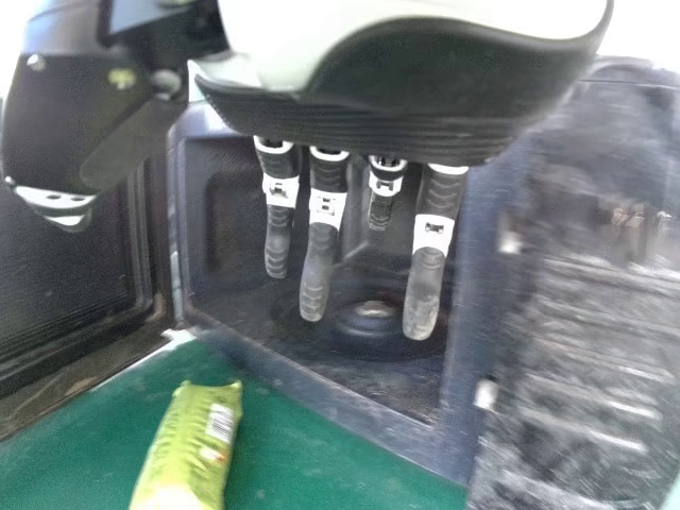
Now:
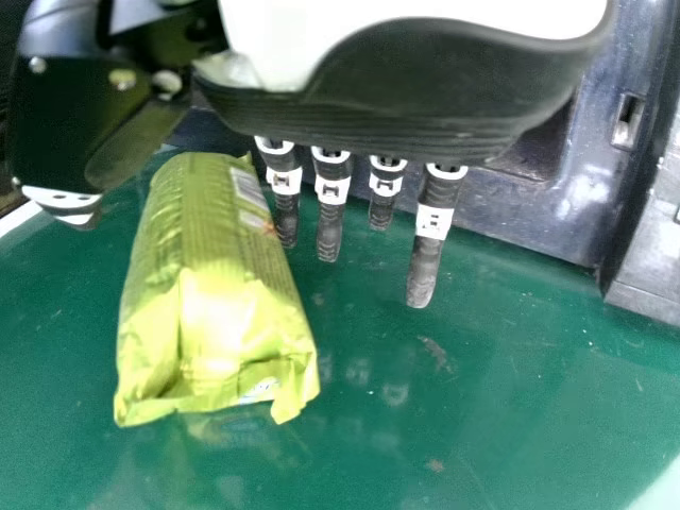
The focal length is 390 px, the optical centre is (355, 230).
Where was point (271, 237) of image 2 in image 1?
[217, 466]
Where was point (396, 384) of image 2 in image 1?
out of view
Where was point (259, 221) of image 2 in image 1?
[215, 454]
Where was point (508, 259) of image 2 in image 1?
[407, 476]
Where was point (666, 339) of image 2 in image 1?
out of view
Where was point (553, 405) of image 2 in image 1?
out of view
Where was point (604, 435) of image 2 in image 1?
out of view
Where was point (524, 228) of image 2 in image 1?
[422, 455]
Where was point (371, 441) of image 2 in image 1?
out of view
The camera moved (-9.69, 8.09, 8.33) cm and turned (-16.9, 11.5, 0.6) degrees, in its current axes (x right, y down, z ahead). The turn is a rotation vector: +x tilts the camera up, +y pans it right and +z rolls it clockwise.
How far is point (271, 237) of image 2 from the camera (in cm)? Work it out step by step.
In image 1: (217, 466)
Lens distortion: too large to triangulate
Estimated depth ≈ 13.0 cm
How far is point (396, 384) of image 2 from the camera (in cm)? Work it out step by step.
In image 1: out of view, so can't triangulate
Estimated depth ≈ 13.2 cm
